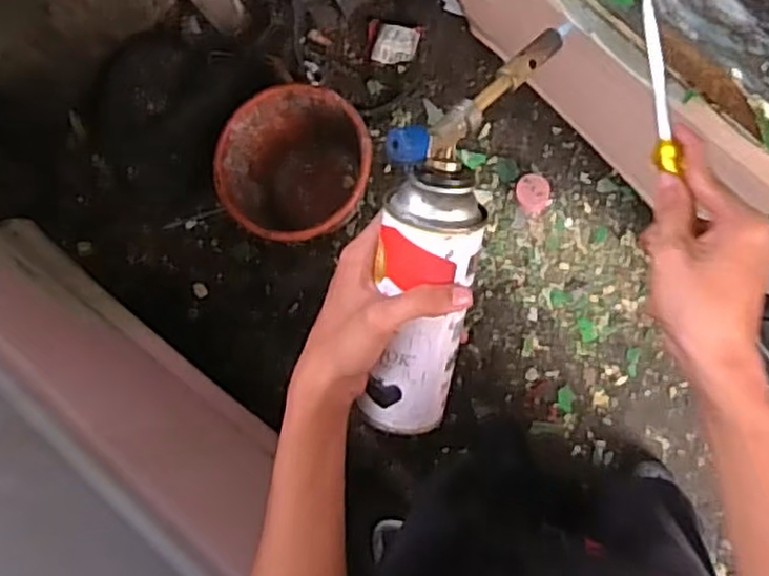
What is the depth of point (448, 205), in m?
0.44
